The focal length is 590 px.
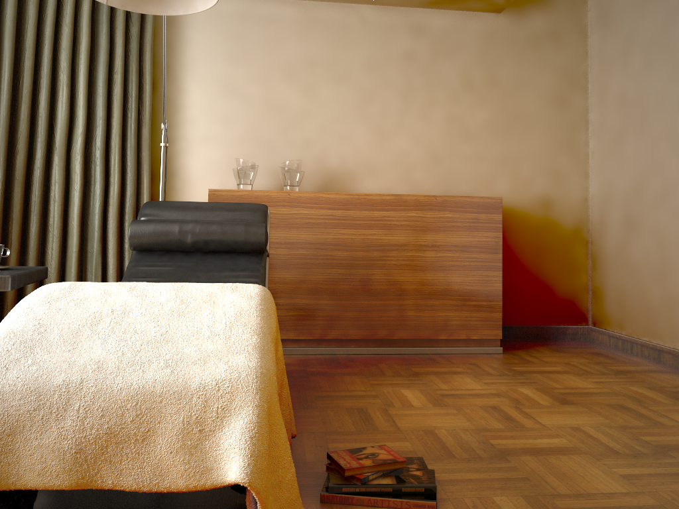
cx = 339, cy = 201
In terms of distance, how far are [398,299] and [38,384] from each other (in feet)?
7.78

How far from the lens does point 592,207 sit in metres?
3.89

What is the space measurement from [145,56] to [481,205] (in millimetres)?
2132

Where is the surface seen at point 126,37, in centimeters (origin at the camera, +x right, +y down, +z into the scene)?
(-121, -94, 334)

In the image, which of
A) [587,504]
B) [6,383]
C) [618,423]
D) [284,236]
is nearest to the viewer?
[6,383]

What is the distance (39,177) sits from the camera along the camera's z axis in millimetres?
2943

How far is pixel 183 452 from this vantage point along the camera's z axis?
107cm

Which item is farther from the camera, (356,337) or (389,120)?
(389,120)

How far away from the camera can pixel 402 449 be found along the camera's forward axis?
5.87 feet

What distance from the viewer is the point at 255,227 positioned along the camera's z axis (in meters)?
2.47

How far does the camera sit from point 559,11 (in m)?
3.98

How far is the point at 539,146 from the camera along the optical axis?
12.8ft

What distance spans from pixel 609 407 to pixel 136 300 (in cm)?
187

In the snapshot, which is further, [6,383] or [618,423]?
[618,423]

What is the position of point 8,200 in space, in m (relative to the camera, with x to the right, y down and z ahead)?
(-1.61, -0.01, 2.85)

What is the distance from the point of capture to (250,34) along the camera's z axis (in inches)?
146

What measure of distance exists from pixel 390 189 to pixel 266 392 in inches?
106

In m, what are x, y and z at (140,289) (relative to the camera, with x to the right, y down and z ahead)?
(-0.50, 0.22, 1.47)

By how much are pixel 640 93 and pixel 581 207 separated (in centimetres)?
85

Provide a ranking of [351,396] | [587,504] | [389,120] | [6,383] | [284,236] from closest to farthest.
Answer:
[6,383], [587,504], [351,396], [284,236], [389,120]

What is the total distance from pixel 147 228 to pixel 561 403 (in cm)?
182

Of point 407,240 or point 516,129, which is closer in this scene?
point 407,240

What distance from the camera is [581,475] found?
5.30 ft
